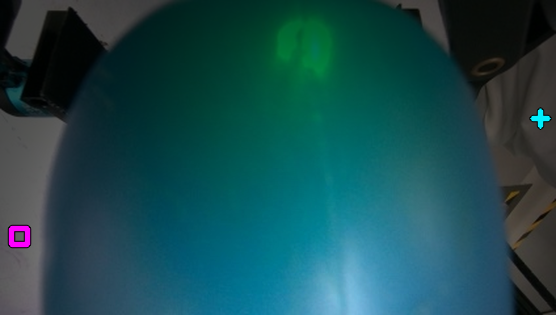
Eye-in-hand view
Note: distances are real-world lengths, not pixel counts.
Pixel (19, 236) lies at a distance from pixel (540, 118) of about 51.3 cm.
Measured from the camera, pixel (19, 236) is 22.0 cm away.
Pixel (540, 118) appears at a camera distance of 31.5 cm.
